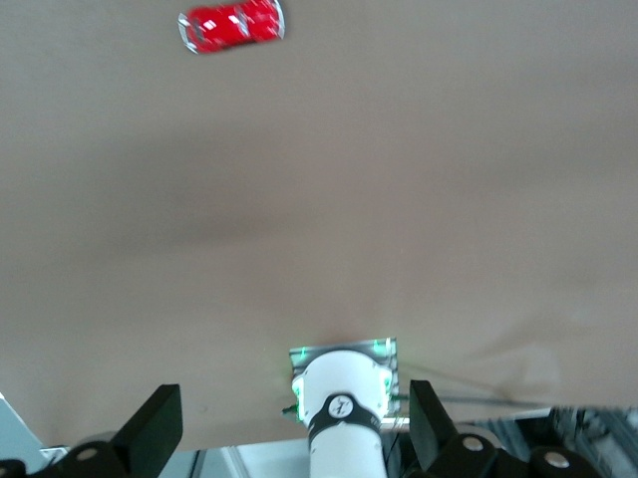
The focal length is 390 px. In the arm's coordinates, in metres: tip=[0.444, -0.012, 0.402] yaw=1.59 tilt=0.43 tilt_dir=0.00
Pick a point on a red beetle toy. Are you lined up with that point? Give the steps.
Red beetle toy: pixel (209, 29)
Spot straight below the gripper: (314, 140)
Offset right in the image ≈ -0.115 m
Offset up in the image ≈ 0.134 m
Image right, in the arm's axes = (cos(yaw), sin(yaw)) = (cos(1.59), sin(1.59)) = (-0.019, 1.000)
Image up, in the arm's axes = (-sin(yaw), cos(yaw)) = (-1.000, -0.019)
Move = offset right × image right + offset up × image up = -0.115 × (-0.019, 1.000) + 0.134 × (-1.000, -0.019) = (-0.132, -0.118) m
New position = tip + move = (0.444, -0.012) + (-0.132, -0.118) = (0.312, -0.130) m
Distance to move = √((-0.132)² + (-0.118)²) = 0.177 m
Lined up (within 0.02 m)? 0.177 ≥ 0.02, so no
